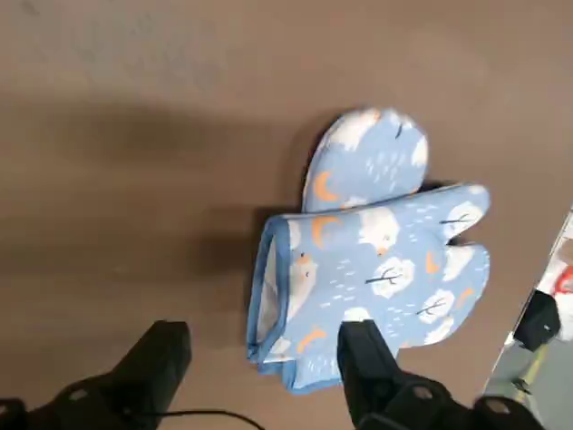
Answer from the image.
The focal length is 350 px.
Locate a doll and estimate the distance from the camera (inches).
Not in view
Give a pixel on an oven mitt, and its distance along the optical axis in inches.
(373, 273), 11 inches
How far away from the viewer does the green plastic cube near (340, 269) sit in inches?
Green plastic cube not visible
